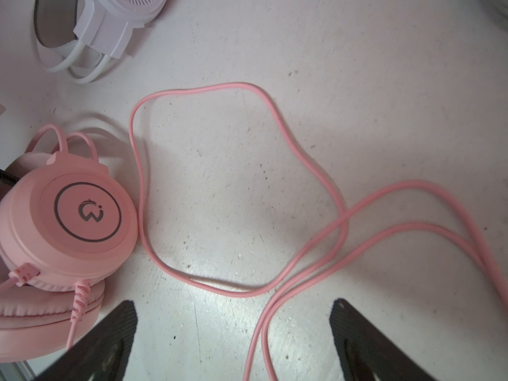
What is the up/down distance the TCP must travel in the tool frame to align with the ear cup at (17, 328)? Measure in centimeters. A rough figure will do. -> down: 7
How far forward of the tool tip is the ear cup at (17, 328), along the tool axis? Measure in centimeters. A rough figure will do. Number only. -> 4
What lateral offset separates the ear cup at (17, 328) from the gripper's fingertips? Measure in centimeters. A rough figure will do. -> left: 16
